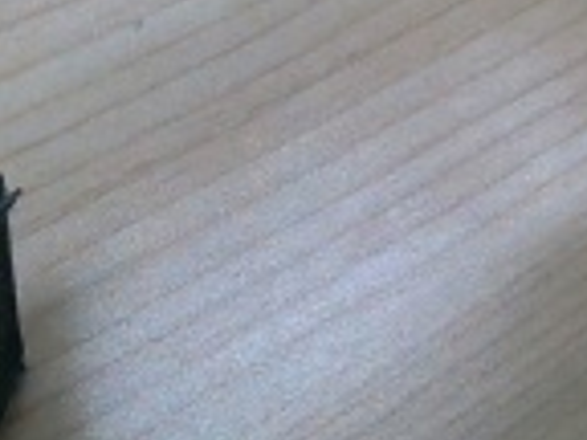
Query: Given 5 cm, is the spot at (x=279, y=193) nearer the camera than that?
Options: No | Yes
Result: No
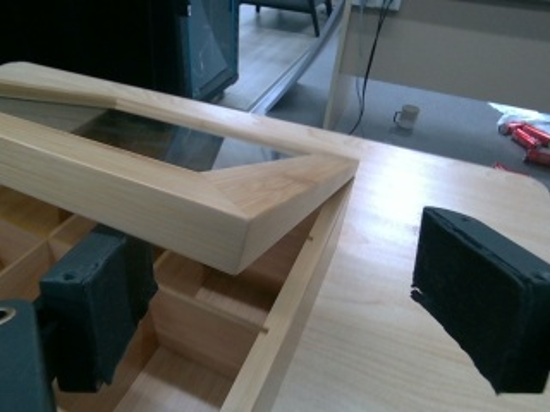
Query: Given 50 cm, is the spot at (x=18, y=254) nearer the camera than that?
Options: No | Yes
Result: Yes
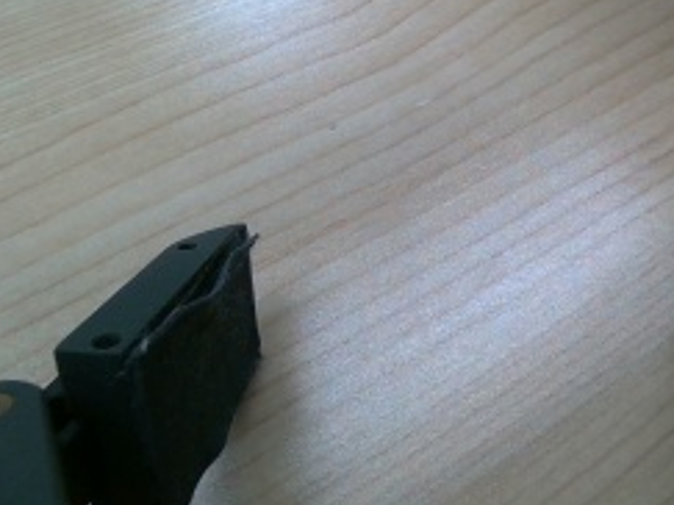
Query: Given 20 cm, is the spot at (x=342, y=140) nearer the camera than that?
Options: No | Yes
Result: Yes
